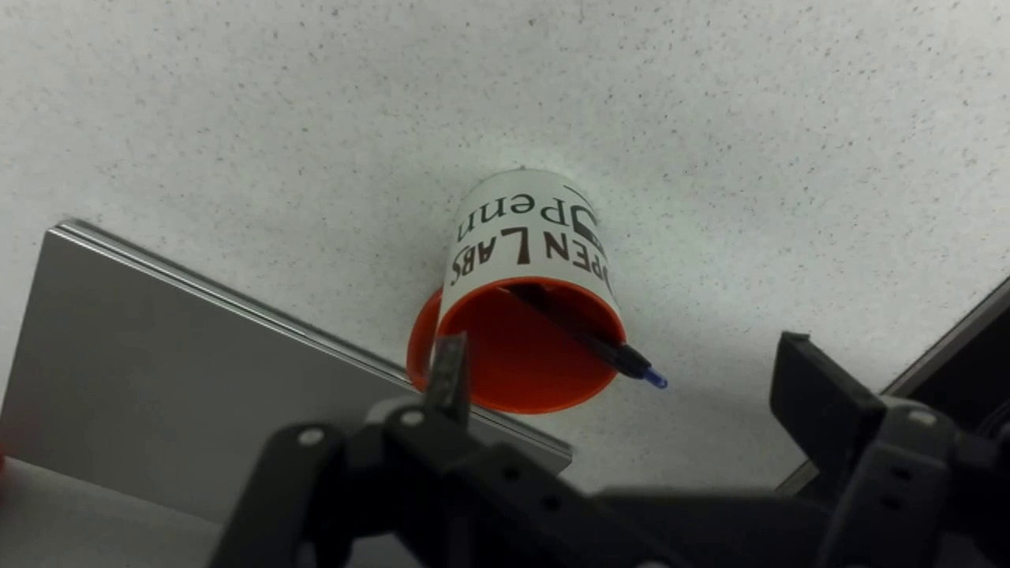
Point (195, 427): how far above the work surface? 20 mm
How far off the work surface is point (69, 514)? 20 mm
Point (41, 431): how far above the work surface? 20 mm
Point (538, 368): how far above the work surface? 79 mm
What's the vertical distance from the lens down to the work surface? 283 mm
